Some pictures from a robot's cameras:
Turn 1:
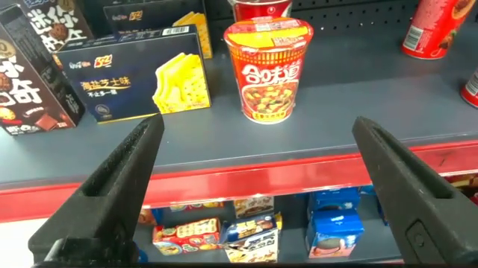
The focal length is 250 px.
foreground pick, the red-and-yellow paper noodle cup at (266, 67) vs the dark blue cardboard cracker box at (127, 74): red-and-yellow paper noodle cup
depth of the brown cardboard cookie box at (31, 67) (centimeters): 27.4
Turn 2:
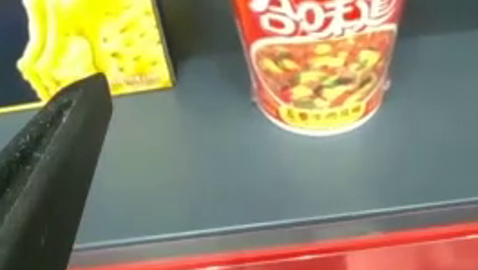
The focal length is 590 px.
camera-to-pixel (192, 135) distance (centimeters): 30.5
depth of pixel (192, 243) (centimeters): 25.5
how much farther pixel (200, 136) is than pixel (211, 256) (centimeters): 4.7
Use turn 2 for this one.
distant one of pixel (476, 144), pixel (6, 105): pixel (6, 105)
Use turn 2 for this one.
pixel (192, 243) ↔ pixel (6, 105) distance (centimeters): 13.9
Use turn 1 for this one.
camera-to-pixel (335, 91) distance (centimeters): 35.5
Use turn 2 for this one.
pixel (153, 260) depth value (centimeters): 25.7
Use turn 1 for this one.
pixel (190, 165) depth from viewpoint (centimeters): 27.3
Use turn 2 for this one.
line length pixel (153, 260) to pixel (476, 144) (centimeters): 16.2
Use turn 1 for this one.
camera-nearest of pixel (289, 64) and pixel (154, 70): pixel (289, 64)
